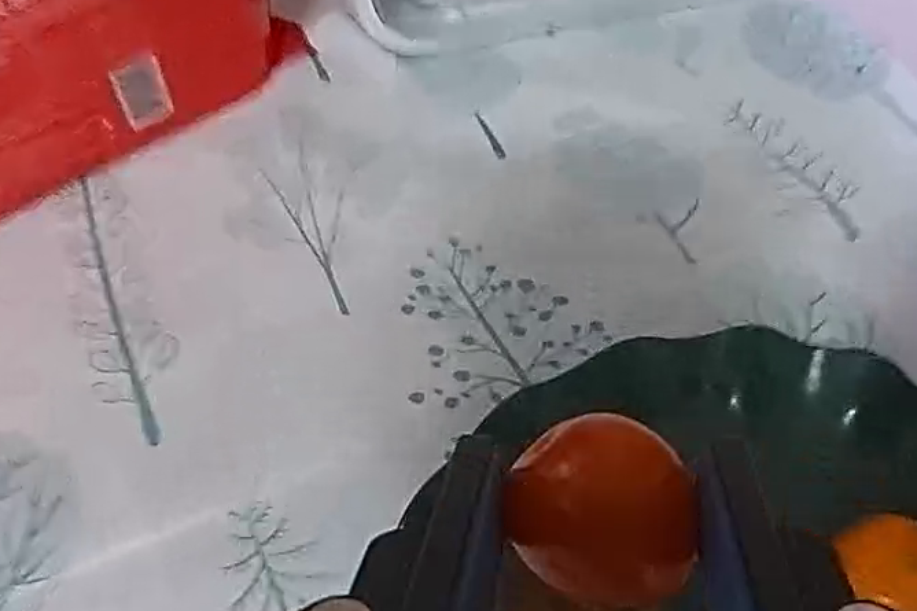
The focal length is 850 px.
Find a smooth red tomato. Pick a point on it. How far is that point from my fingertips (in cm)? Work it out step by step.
Where the fingertips would meet: at (585, 471), depth ≈ 13.1 cm
Smooth red tomato: at (599, 508), depth ≈ 10.6 cm
Forward = object depth − fingertip depth = 10.6 − 13.1 = -2.5 cm
Right of the fingertips ≈ 0.2 cm
Down from the fingertips ≈ -0.1 cm
Distance = √(forward² + right² + down²) = √((-2.5)² + 0.2² + (-0.1)²) = 2.5 cm
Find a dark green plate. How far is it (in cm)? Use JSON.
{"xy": [881, 404], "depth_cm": 28.8}
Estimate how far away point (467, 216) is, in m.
0.351
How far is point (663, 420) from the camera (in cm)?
28.3
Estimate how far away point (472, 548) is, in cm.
9.0
